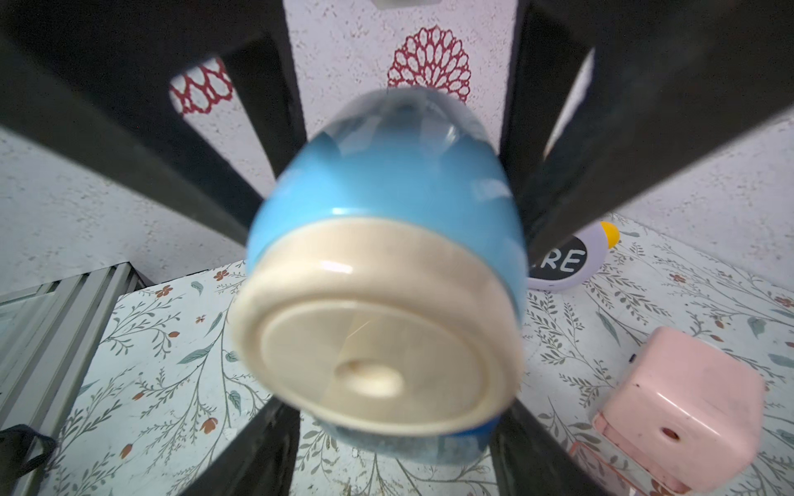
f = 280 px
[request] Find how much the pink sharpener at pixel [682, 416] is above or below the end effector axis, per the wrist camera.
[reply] down 5.8cm
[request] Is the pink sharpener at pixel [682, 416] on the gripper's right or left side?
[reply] right
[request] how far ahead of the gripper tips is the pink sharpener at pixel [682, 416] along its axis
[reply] 3.4cm
